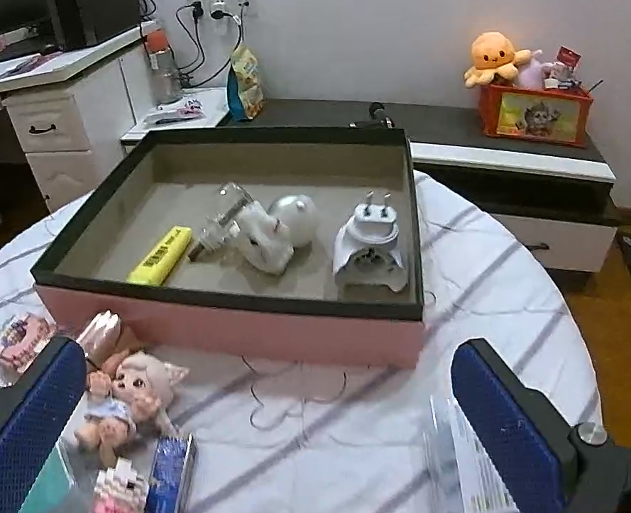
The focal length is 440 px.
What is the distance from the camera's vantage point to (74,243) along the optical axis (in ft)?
1.10

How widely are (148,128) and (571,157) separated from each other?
50.80 inches

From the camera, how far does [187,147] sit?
1.501 ft

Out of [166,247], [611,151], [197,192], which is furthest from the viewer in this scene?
[611,151]

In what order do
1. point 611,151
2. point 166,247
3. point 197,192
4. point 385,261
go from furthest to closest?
point 611,151
point 197,192
point 166,247
point 385,261

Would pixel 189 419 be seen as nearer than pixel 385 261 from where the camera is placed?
Yes

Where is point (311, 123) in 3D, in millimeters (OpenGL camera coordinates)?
(-7, 406, -1298)

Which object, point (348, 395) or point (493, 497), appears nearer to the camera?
point (493, 497)

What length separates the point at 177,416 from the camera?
260 mm

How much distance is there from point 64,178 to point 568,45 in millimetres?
1692

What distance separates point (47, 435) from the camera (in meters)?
0.08

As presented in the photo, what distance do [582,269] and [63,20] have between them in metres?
1.80

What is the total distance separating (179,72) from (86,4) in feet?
1.55

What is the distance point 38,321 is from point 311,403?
0.22 m

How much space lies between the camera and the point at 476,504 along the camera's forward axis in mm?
178

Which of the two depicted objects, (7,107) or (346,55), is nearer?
(7,107)

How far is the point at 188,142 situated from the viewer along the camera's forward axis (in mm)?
456

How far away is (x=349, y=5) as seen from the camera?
3.998ft

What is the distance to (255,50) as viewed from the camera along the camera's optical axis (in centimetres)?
137.2

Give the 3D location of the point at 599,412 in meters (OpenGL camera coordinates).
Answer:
(0.197, -0.110, -0.240)

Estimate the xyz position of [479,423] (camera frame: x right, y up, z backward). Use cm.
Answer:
(4.0, -4.1, -9.6)

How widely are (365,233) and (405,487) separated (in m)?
0.17

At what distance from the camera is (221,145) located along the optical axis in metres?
0.45
